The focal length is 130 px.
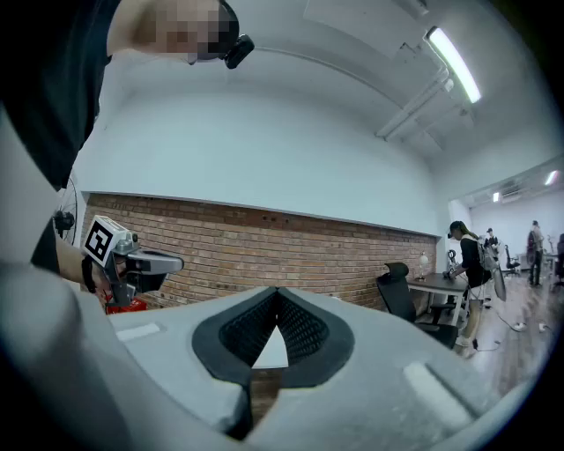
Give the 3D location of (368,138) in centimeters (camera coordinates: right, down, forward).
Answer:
(118.2, -112.4, 139.2)

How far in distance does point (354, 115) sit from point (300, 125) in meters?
1.03

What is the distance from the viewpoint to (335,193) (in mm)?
1116

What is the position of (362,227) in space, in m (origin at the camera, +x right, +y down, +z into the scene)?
(0.874, 0.043, 1.267)

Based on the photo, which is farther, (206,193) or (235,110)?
(235,110)

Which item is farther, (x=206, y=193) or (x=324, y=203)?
(x=324, y=203)

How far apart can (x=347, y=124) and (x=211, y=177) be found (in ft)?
5.61

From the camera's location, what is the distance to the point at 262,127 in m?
1.09

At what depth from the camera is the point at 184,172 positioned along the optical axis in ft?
2.96

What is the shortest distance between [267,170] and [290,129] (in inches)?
21.53

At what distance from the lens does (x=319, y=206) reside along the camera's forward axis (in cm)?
106.2

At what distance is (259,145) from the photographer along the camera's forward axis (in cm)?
105.6

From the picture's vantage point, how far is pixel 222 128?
1016 millimetres

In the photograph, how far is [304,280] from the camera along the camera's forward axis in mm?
1066

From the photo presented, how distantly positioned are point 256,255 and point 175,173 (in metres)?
0.94

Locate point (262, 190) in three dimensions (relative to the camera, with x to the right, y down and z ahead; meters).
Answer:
(-0.131, -0.252, 0.997)

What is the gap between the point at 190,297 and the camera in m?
0.88

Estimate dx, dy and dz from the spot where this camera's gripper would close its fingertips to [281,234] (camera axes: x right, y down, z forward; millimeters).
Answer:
(25, 40, 997)

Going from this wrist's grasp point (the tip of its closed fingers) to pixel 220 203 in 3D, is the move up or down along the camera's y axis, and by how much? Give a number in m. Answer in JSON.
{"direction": "up", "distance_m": 0.207}

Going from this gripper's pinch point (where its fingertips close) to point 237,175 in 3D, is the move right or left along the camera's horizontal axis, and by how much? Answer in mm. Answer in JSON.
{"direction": "left", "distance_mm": 318}

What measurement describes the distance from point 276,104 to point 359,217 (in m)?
1.49

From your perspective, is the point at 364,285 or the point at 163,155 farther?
the point at 364,285

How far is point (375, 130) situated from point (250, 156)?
1910mm

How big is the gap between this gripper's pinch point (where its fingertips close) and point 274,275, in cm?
99.7

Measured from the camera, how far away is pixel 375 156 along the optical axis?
1348mm
